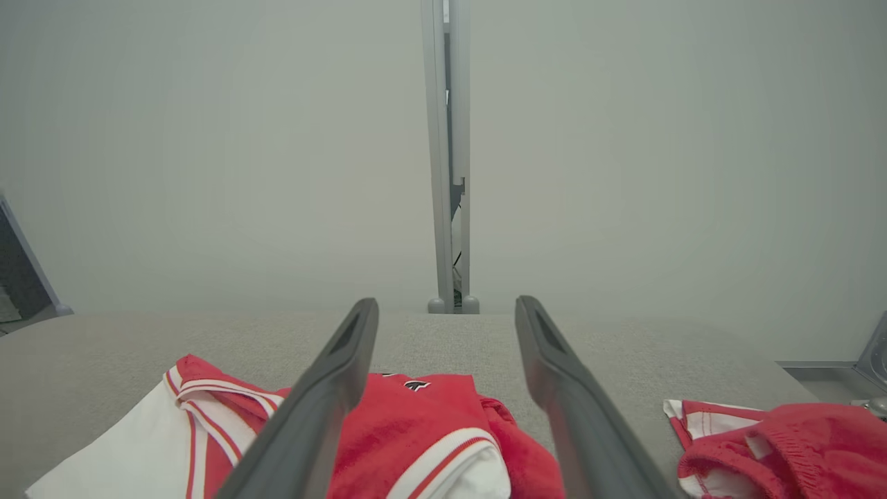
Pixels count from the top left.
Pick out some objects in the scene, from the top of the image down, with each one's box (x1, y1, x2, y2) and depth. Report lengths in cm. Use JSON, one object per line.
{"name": "red cloth garment", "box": [164, 355, 290, 499], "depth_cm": 27.2}
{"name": "red and white jersey", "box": [26, 356, 563, 499], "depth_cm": 19.1}
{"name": "red cloth garment", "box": [328, 374, 564, 499], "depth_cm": 20.0}

